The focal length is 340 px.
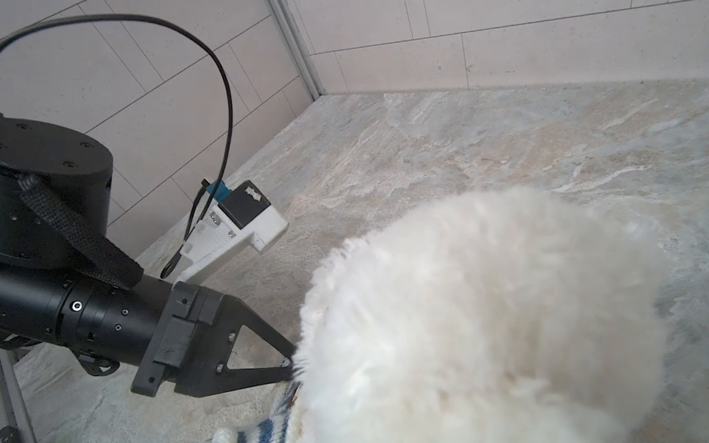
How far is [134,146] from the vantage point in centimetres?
67.7

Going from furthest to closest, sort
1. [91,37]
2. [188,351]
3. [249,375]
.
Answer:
[91,37]
[249,375]
[188,351]

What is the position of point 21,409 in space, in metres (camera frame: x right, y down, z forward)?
(-0.415, 0.222, 0.460)

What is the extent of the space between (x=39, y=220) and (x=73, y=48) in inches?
21.27

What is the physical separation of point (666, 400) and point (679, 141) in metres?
0.270

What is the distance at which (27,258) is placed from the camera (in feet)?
0.711

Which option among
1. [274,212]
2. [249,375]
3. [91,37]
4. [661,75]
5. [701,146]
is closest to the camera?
[249,375]

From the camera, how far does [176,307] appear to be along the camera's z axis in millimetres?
219

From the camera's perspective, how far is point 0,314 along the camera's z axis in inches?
8.73

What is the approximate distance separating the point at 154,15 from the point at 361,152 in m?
0.429

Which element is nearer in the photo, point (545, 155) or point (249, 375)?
point (249, 375)

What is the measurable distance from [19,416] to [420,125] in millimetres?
648

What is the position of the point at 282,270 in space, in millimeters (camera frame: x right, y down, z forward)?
(-88, 61, 447)

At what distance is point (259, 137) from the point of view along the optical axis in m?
0.830

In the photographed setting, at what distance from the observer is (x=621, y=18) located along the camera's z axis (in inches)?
17.04

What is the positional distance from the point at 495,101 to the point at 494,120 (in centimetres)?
5.2

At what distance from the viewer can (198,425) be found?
0.333 m

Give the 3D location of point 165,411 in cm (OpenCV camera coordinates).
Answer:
(-19.2, 18.4, 36.1)

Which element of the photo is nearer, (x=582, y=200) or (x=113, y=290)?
(x=113, y=290)

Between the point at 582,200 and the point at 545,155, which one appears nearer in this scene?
the point at 582,200

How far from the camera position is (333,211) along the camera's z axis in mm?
495

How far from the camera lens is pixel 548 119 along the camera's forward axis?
0.447 metres

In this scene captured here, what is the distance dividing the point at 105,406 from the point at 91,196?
312mm
